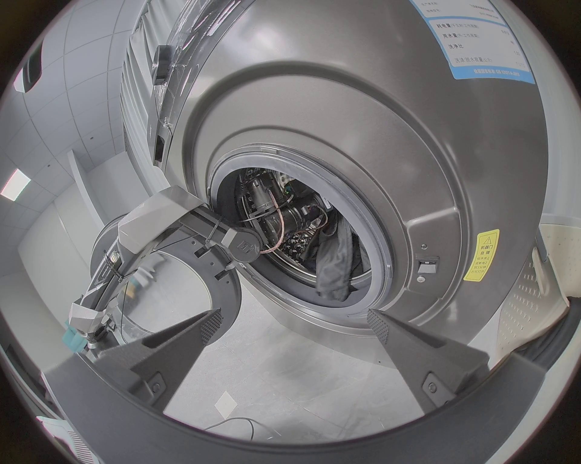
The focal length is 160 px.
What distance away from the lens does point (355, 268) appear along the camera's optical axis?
0.34 m

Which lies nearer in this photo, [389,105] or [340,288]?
[389,105]

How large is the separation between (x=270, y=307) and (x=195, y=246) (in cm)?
32.8

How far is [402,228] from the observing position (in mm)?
115

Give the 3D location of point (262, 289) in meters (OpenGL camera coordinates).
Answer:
(-0.080, -0.164, -0.432)

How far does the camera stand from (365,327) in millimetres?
252

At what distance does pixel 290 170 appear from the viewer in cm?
13.6

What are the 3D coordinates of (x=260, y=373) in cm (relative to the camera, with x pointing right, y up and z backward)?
(-11.8, -55.6, -47.8)

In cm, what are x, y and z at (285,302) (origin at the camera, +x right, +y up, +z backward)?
(-1.4, -18.7, -39.7)

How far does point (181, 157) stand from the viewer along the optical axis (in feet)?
0.74

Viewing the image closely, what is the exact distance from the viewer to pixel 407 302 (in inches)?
6.19

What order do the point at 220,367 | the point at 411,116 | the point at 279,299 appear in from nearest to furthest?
the point at 411,116, the point at 279,299, the point at 220,367

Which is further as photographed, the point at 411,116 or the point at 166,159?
the point at 166,159

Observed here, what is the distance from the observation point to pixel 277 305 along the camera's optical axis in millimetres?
432

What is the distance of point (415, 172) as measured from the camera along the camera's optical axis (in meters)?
0.08

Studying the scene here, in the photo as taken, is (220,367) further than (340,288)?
Yes

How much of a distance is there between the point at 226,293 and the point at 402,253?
15.86 inches

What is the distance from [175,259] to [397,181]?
0.43 metres

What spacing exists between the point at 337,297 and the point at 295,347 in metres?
0.41

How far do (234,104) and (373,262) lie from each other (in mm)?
210

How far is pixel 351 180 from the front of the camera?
0.379 feet

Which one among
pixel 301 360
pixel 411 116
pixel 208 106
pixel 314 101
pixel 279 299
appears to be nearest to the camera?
pixel 411 116

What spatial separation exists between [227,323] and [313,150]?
497 mm
